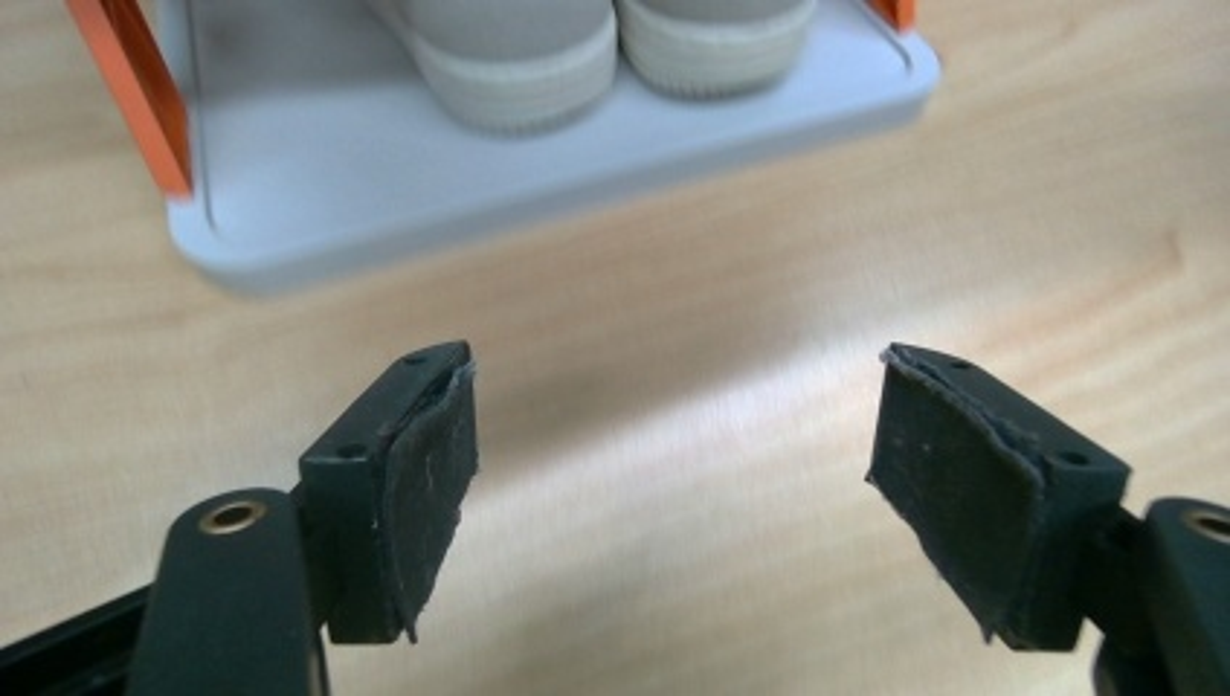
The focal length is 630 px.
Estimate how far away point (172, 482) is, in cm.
14.1
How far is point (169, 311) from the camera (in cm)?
16.4
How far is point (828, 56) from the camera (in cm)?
21.3
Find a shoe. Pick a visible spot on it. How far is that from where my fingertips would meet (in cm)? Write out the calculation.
Where the fingertips would meet: at (668, 390), depth ≈ 11.4 cm
Shoe: at (706, 47), depth ≈ 18.6 cm
Forward = object depth − fingertip depth = 18.6 − 11.4 = 7.2 cm
Right of the fingertips ≈ 1.7 cm
Down from the fingertips ≈ -9.7 cm
Distance = √(forward² + right² + down²) = √(7.2² + 1.7² + (-9.7)²) = 12.2 cm
